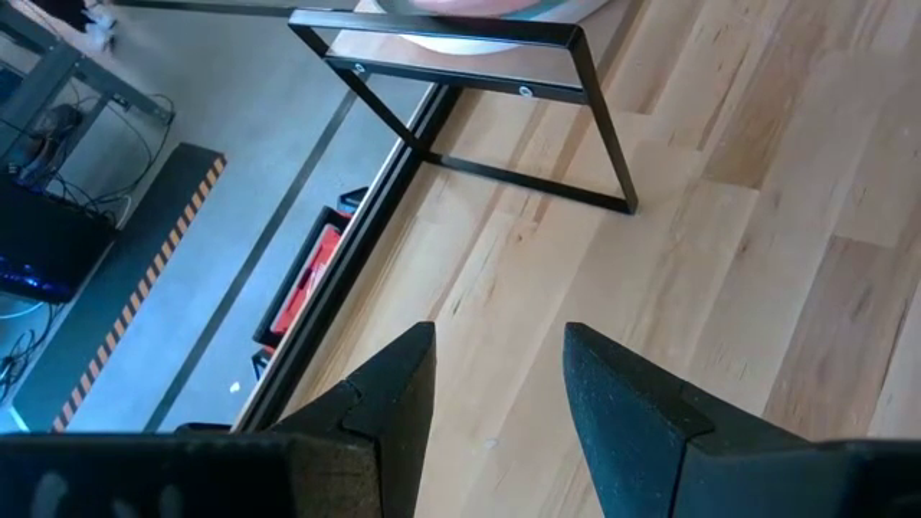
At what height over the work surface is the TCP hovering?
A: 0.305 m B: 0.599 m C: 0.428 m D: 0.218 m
D

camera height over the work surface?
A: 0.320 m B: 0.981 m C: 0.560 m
A

